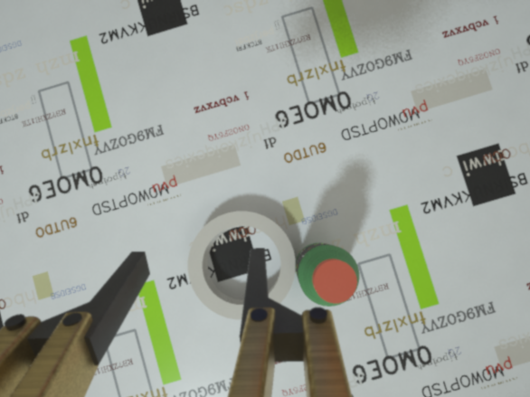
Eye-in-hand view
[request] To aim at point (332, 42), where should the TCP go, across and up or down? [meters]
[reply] right: 0.086m, then up: 0.074m
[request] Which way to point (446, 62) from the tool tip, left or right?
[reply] right
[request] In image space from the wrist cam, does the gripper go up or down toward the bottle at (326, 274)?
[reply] down
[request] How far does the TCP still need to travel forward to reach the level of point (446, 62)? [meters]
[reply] 0.292m
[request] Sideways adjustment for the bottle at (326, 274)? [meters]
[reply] right: 0.063m
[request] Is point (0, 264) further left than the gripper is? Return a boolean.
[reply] true
